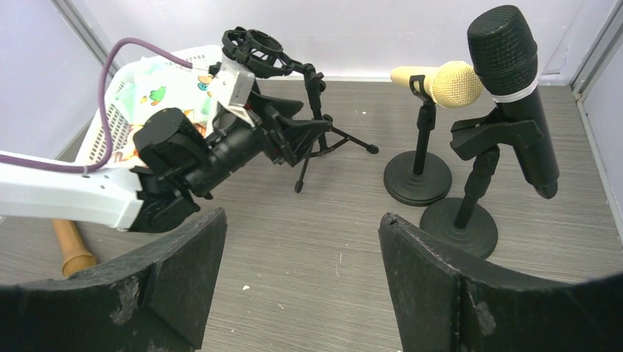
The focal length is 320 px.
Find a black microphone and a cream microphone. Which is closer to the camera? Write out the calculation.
Black microphone: at (514, 88), depth: about 25.9 cm
Cream microphone: at (441, 81), depth: about 32.8 cm
Compare the depths: 25.9 < 32.8
Answer: black microphone
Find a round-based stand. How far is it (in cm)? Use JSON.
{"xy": [417, 180], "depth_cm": 53.0}
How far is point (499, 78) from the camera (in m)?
0.254
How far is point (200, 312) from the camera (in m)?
0.118
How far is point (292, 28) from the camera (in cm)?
71.8
